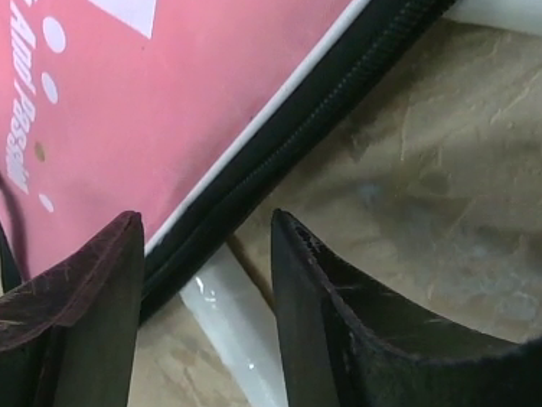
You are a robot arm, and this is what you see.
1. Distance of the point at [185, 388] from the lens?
Its depth is about 11.1 in.
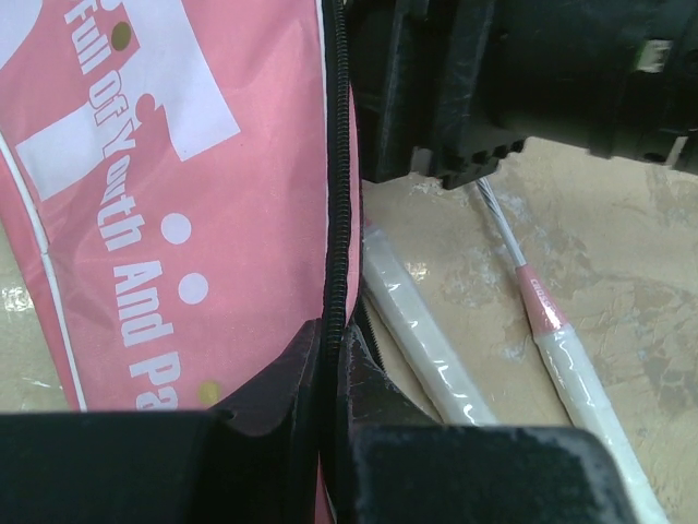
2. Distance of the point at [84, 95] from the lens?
Its depth is about 7.4 in.
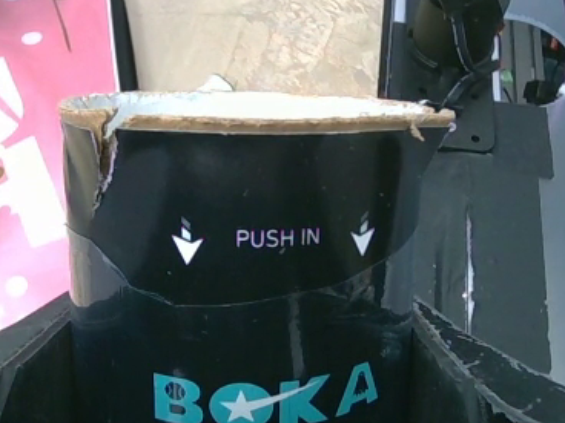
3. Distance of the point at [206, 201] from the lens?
Its depth is about 3.4 in.
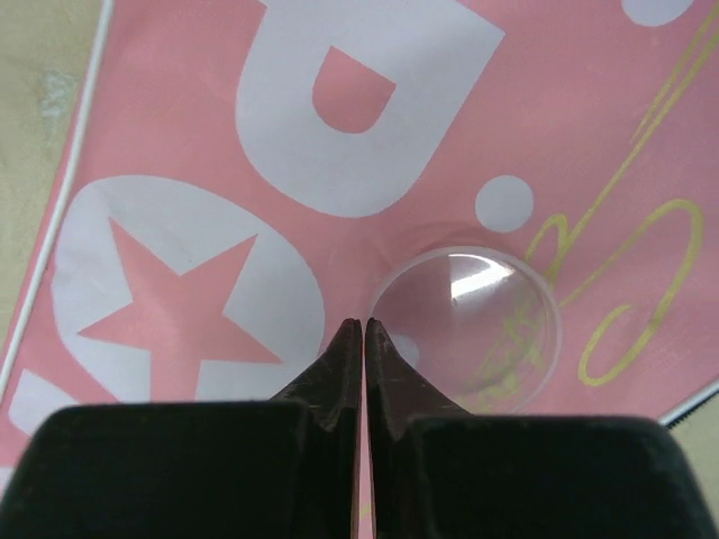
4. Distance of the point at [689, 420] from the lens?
Its depth is about 7.3 in.
